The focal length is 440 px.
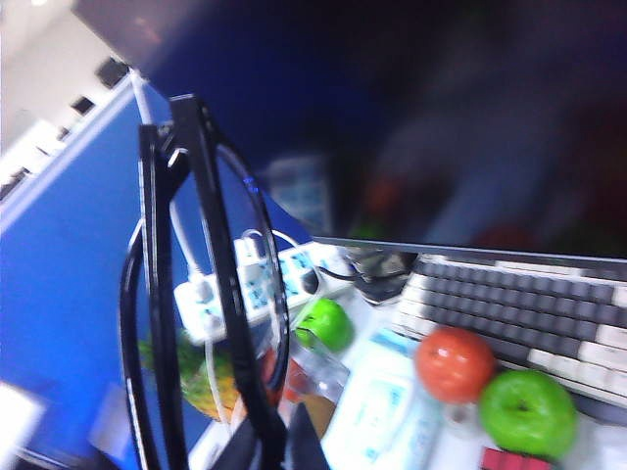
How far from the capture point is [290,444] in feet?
0.275

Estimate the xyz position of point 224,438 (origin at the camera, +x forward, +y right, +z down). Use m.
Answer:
(0.717, -0.151, 0.328)

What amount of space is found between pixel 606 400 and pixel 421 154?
28.1 centimetres

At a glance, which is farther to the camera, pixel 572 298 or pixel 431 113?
pixel 572 298

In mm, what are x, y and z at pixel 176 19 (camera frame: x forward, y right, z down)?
(302, -96, -145)

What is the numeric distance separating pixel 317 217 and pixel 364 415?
0.235 meters

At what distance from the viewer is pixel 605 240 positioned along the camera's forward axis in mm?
276

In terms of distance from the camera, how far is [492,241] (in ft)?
1.130

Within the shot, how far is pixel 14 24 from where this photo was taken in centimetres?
464.2

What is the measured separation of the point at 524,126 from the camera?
0.744 feet

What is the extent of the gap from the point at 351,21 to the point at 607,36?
4.38 inches

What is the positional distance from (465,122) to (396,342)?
0.374 meters

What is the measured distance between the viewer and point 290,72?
28.3 centimetres

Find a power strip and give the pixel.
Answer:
(201,293)

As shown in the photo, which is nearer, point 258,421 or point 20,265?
point 258,421

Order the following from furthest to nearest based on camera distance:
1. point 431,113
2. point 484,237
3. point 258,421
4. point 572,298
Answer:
point 572,298, point 484,237, point 431,113, point 258,421

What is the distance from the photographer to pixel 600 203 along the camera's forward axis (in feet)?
0.821

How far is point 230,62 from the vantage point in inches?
12.22
